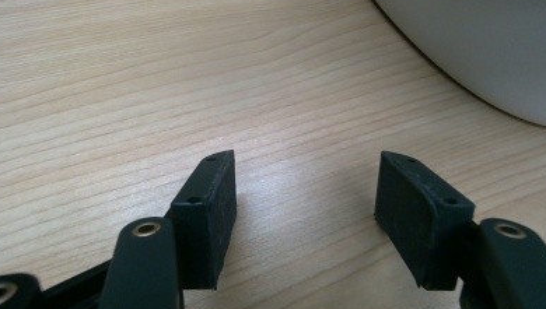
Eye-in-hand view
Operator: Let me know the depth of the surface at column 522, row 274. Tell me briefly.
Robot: The range from the camera to the surface at column 522, row 274 is 2.0 inches.
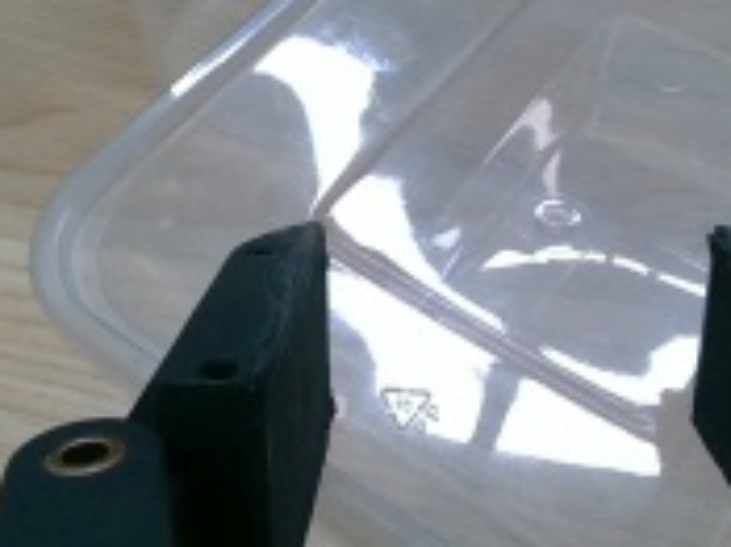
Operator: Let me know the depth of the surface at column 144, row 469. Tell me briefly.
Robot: The range from the camera to the surface at column 144, row 469 is 2.7 inches.
